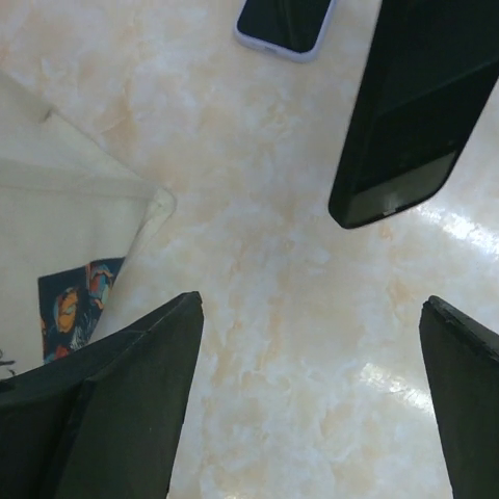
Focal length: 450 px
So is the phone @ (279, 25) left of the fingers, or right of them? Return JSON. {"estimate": "left"}
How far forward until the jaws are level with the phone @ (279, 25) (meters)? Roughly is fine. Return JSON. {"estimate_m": 0.31}
